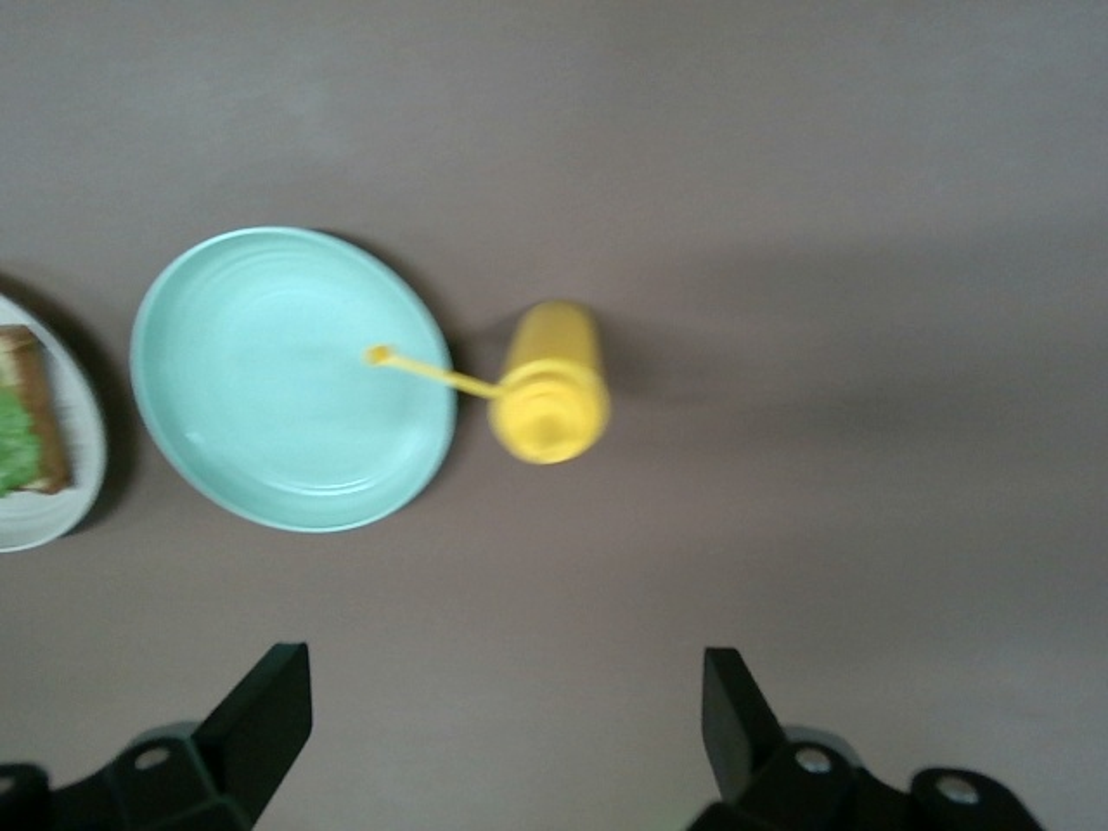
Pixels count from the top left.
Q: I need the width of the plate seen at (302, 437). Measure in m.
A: That'd be about 0.178 m.
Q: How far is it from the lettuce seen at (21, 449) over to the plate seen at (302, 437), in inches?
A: That's roughly 7.0 in.
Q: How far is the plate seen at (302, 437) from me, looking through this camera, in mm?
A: 448 mm, roughly.
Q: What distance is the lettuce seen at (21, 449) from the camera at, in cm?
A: That's 43.1 cm.
